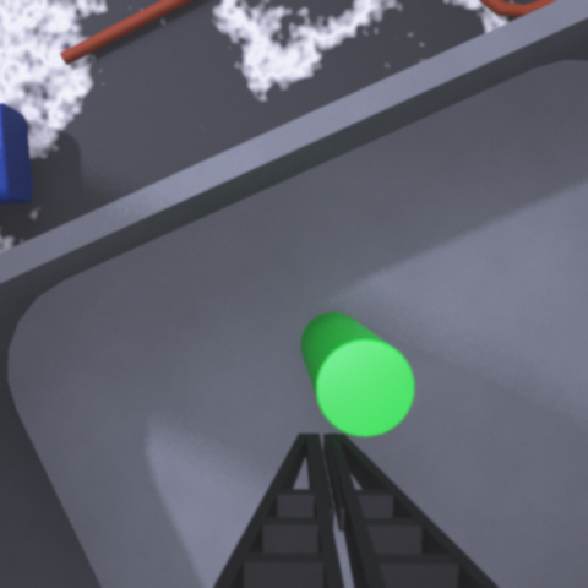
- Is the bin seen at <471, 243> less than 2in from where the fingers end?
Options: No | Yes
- No
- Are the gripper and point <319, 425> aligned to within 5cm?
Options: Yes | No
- Yes
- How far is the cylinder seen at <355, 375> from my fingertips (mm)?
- 21mm
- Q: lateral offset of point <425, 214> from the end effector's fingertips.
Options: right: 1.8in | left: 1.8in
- right: 1.8in
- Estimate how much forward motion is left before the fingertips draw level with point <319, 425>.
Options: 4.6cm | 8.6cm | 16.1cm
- 8.6cm
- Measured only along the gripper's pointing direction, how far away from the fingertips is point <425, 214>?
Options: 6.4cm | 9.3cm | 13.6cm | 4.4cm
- 9.3cm
